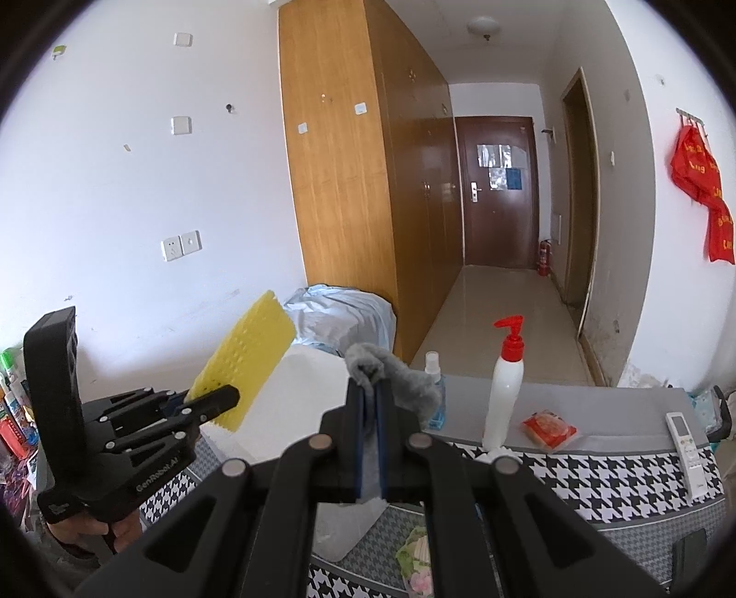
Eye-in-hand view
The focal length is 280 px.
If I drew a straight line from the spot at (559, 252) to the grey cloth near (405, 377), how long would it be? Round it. 11 feet
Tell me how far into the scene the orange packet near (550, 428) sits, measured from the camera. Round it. 1 foot
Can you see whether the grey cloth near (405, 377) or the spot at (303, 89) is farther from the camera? the spot at (303, 89)
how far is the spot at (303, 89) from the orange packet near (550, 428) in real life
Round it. 6 feet
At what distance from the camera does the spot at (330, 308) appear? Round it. 5 feet
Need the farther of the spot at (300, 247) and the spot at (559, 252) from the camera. the spot at (559, 252)
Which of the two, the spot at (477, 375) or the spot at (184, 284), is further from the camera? the spot at (477, 375)
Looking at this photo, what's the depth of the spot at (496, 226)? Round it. 11 feet
